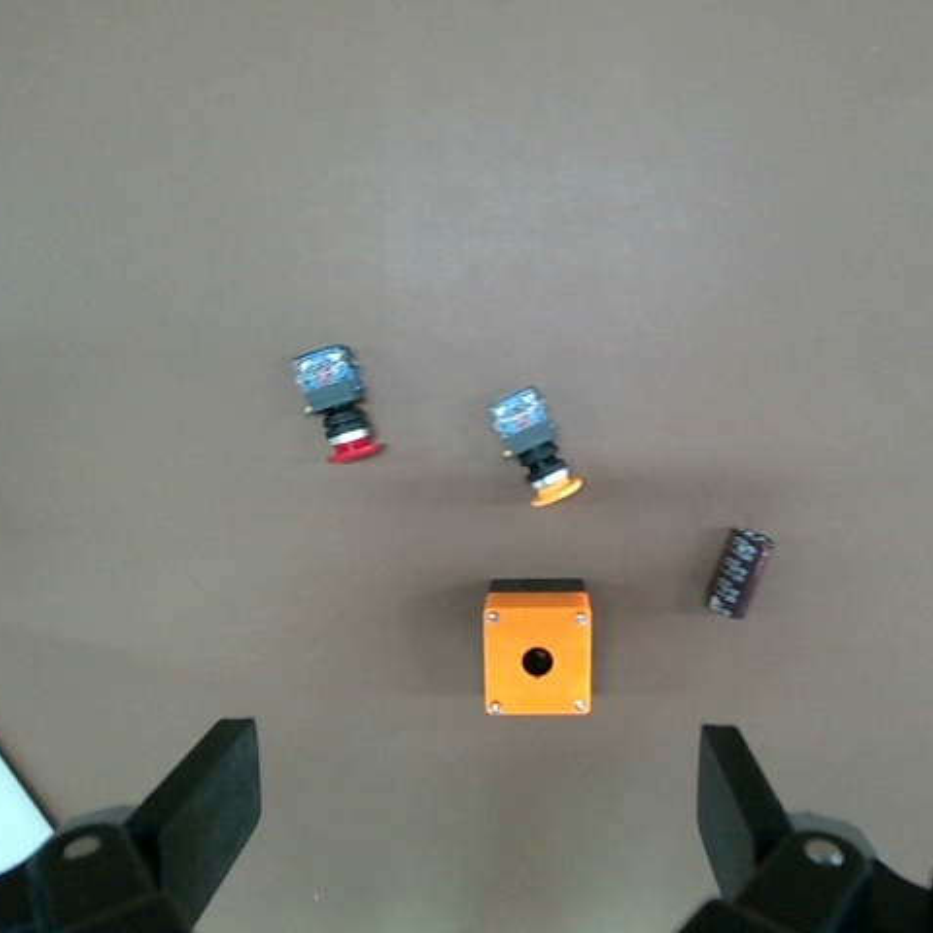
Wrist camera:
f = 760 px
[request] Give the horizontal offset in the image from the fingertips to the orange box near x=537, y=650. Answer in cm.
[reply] 1.5cm to the right
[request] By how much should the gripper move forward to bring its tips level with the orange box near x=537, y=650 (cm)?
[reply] 34.6cm
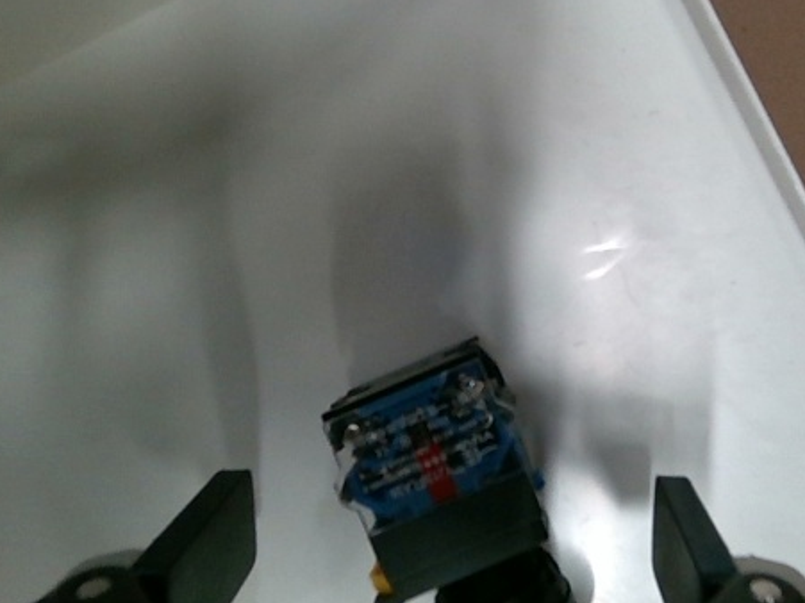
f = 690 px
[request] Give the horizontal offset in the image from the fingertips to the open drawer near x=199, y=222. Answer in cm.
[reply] 5.9cm to the left
